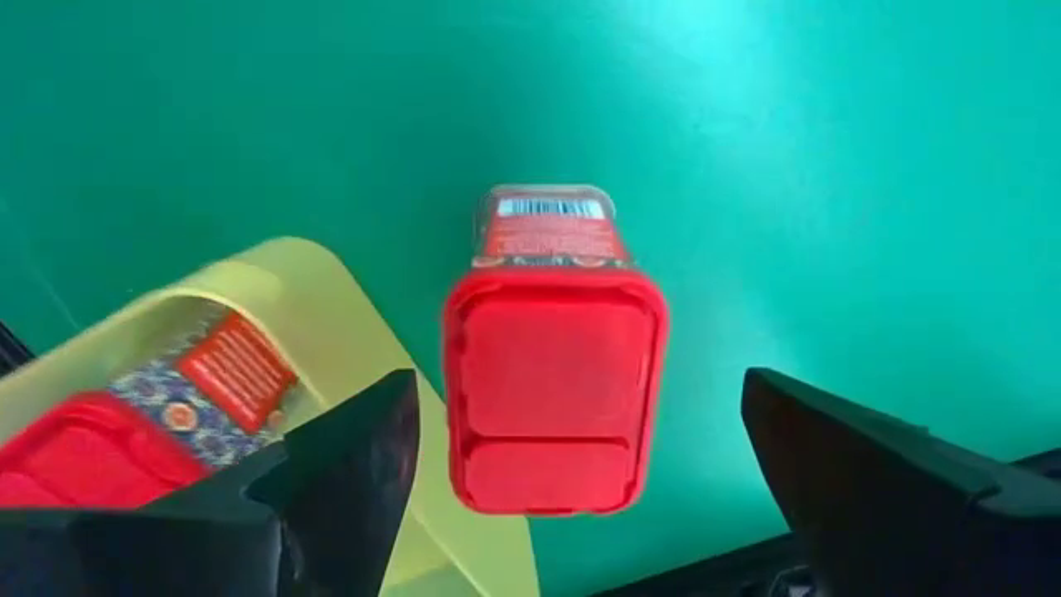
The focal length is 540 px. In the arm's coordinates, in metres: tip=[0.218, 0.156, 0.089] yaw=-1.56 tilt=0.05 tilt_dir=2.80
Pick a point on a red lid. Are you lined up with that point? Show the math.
Red lid: pixel (554, 330)
Where the gripper would land: (585, 365)
Offset right in the picture ≈ -0.007 m
Offset up in the picture ≈ 0.009 m
Picture right, in the arm's axes = (cos(yaw), sin(yaw)) = (cos(-1.56), sin(-1.56)) = (0.011, -1.000)
Picture up, in the arm's axes = (-sin(yaw), cos(yaw)) = (1.000, 0.011)
Move = offset right · picture right + offset up · picture up = -0.007 · (0.011, -1.000) + 0.009 · (1.000, 0.011) = (0.009, 0.007) m
Target = tip + move = (0.218, 0.156) + (0.009, 0.007) = (0.227, 0.163) m
Distance to move = √(0.009² + 0.007²) = 0.011 m
Lined up (within 0.02 m)? 0.011 < 0.02, so yes
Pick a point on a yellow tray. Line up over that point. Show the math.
Yellow tray: pixel (285, 282)
Where the gripper would land: (585, 365)
Offset right in the picture ≈ -0.084 m
Offset up in the picture ≈ 0.004 m
Picture right, in the arm's axes = (cos(yaw), sin(yaw)) = (cos(-1.56), sin(-1.56)) = (0.011, -1.000)
Picture up, in the arm's axes = (-sin(yaw), cos(yaw)) = (1.000, 0.011)
Move = offset right · picture right + offset up · picture up = -0.084 · (0.011, -1.000) + 0.004 · (1.000, 0.011) = (0.003, 0.084) m
Target = tip + move = (0.218, 0.156) + (0.003, 0.084) = (0.221, 0.240) m
Distance to move = √(0.003² + 0.084²) = 0.084 m
Lined up already (within 0.02 m)? 0.084 ≥ 0.02, so no
